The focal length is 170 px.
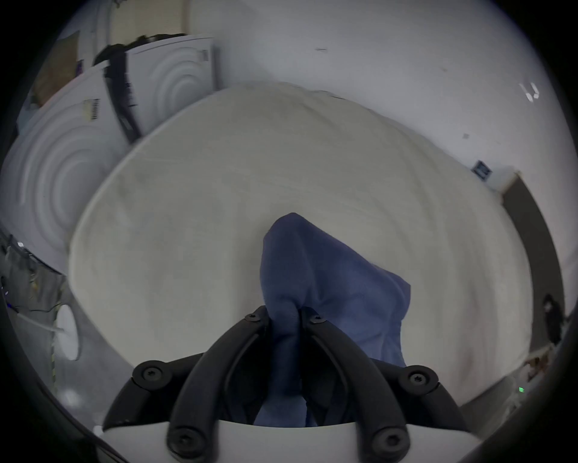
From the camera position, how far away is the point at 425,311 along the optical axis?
0.20 metres

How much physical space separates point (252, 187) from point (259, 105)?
0.42m

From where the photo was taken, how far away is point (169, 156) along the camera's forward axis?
316mm

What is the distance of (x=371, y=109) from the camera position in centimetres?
69.3

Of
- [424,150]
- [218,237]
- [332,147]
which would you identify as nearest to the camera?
[218,237]

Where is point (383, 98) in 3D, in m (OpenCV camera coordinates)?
(0.533, -0.755, 0.673)

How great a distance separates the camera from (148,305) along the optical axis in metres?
0.17

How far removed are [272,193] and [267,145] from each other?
0.15 m

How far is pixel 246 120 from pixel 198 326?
497 millimetres

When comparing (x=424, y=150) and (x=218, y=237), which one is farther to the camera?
(x=424, y=150)

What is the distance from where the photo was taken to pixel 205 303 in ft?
0.63

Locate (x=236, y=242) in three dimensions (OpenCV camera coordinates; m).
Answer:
(-0.075, 0.014, 0.236)

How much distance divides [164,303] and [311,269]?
20.4 cm

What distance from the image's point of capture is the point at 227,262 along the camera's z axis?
8.68 inches

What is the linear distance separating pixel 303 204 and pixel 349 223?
8.2cm

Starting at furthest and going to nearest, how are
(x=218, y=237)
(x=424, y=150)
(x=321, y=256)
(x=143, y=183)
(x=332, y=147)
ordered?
(x=424, y=150) > (x=332, y=147) > (x=143, y=183) > (x=218, y=237) > (x=321, y=256)

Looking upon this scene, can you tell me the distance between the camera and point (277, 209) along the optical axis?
10.66 inches

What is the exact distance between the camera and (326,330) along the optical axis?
7.6 cm

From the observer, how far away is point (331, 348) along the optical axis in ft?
0.20

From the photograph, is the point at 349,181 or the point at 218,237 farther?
the point at 349,181

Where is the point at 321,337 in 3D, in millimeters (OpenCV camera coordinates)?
(15, 50, 70)

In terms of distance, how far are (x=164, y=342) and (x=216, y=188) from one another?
10.10 inches

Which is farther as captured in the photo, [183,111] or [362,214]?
[183,111]
